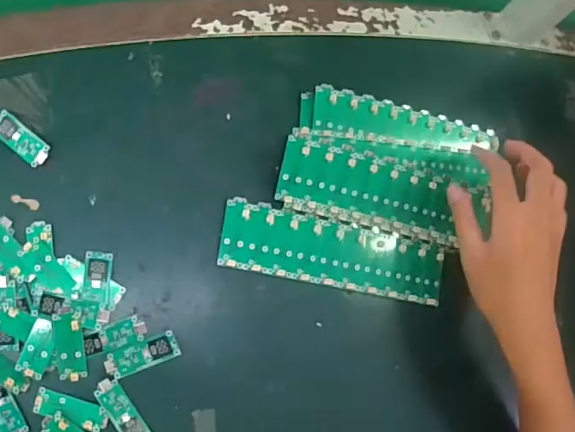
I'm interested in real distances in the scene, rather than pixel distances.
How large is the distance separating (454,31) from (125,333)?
0.421m

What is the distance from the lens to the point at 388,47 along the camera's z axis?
46.9 centimetres

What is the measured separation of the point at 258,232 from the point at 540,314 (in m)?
0.218

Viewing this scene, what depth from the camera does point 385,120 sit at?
0.434m

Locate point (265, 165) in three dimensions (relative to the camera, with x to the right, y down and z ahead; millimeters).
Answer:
(-16, -38, 402)

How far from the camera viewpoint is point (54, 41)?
0.377 m

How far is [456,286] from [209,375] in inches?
8.60

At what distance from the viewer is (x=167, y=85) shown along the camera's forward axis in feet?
1.300

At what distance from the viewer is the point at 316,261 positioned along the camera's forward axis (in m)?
0.396

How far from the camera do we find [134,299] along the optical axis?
1.158 ft

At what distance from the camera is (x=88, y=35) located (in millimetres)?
385

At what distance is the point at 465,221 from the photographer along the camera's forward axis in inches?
15.19

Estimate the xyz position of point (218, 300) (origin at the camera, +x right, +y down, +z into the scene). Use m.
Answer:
(-0.048, 0.060, 0.371)

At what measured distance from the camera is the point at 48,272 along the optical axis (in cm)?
33.2

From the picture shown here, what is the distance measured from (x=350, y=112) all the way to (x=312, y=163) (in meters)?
0.065

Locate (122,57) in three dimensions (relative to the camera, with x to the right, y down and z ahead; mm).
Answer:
(-125, -127, 391)
